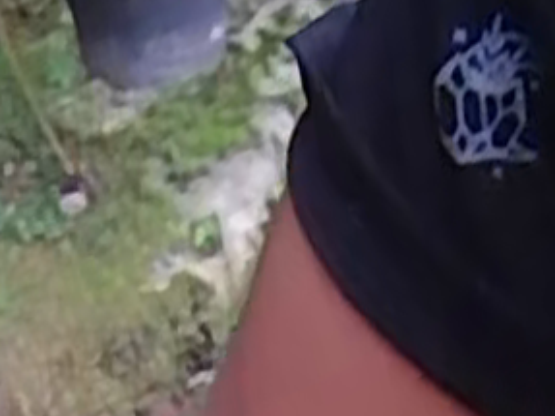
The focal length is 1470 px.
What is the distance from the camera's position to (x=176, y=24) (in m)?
1.15

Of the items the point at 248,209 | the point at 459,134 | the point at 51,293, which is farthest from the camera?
the point at 248,209

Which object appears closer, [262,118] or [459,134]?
[459,134]

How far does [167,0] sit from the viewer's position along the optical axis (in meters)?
1.13

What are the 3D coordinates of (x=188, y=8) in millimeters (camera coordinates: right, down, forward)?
(-70, -156, 1153)

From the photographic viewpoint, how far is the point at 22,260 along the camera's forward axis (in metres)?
1.29

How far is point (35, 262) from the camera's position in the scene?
4.202 feet

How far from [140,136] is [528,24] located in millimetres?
1281

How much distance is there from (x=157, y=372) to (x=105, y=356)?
2.10 inches

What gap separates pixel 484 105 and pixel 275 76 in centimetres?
135.1

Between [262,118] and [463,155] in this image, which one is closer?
[463,155]

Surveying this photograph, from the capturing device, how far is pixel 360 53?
0.963 feet

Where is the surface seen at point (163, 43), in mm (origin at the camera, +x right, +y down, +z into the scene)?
(-89, -129, 1147)

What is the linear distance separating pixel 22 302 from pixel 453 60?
1.01 m

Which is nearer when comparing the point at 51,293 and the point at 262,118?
the point at 51,293

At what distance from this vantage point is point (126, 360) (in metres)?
1.24

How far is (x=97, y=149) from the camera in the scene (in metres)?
1.51

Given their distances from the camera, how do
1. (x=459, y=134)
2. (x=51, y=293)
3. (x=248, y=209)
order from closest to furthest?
(x=459, y=134) < (x=51, y=293) < (x=248, y=209)

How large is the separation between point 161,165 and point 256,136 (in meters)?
0.10

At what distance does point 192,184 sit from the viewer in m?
1.43

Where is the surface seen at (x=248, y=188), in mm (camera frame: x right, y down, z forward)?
(-28, -19, 1427)

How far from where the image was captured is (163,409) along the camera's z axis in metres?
1.25
